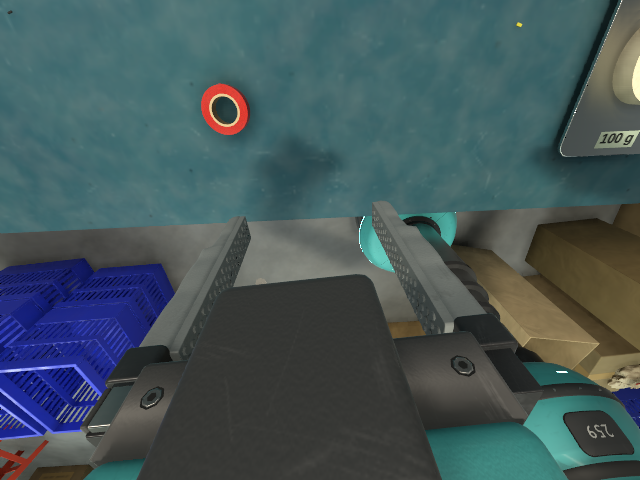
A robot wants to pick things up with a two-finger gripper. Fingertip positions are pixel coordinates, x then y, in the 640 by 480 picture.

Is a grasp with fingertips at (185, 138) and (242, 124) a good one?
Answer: No

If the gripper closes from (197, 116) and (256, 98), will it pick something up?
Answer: Yes

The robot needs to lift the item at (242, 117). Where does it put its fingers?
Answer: [[216, 75], [238, 140]]

